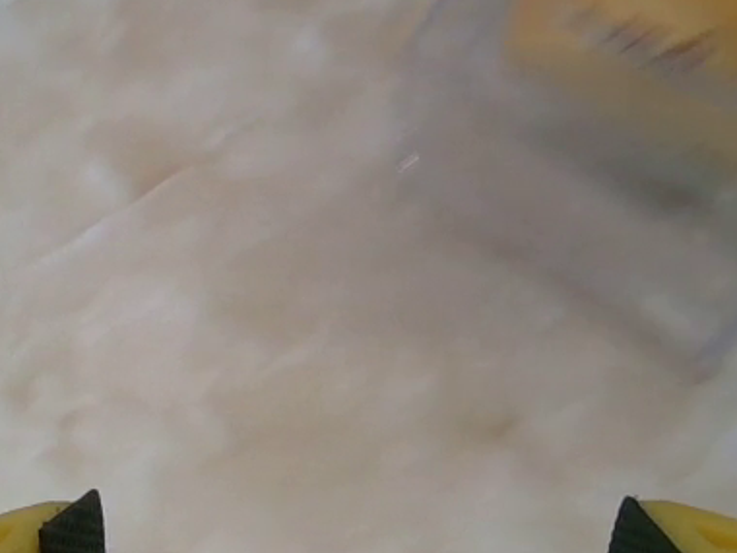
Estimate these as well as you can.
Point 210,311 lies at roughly 239 millimeters from the camera.
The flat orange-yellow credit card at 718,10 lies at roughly 161 millimeters from the camera.
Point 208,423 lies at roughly 229 millimeters from the camera.
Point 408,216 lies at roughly 232 millimeters from the camera.
